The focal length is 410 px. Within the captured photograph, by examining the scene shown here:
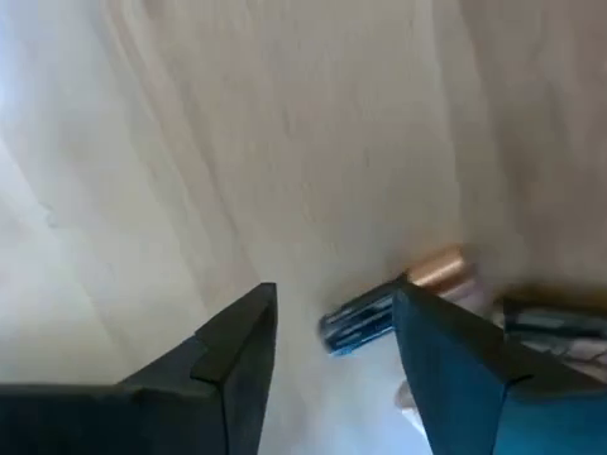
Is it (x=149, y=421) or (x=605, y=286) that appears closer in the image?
(x=149, y=421)

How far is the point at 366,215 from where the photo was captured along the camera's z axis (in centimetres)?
11.8

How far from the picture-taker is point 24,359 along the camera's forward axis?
0.576 feet

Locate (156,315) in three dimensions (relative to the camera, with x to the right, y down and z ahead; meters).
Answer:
(-0.054, 0.032, 0.150)

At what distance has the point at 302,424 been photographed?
0.159 m

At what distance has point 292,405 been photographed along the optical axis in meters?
0.156

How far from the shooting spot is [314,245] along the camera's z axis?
0.411 feet

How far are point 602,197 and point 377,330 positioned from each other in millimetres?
71

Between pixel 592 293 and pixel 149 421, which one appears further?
pixel 592 293

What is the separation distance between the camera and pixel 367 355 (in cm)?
13.9

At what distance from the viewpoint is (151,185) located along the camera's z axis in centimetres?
12.8

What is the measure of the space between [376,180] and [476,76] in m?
0.035

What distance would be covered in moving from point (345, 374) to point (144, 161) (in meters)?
0.098

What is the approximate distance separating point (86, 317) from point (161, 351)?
0.032 metres

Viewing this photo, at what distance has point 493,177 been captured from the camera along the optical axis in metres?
0.107

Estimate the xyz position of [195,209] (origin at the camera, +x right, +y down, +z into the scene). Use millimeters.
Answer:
(-34, -6, 128)

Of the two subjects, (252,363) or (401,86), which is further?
(401,86)
